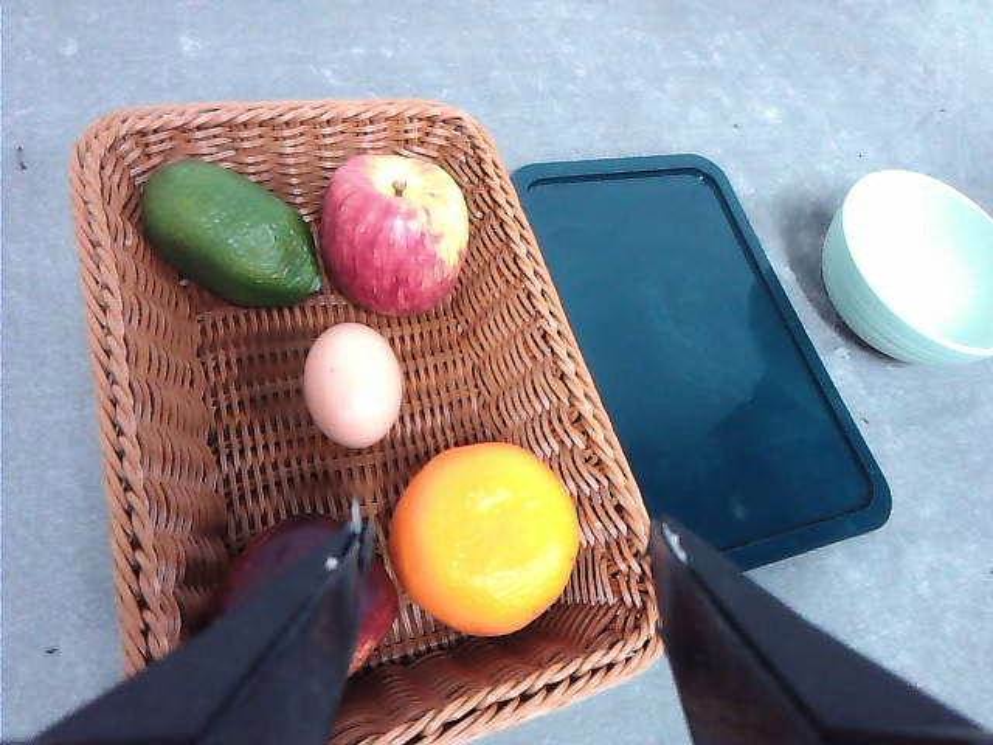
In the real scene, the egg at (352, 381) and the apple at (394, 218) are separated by 7 cm, point to point.
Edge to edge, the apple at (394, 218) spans 7 cm.
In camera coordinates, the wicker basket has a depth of 32 cm.
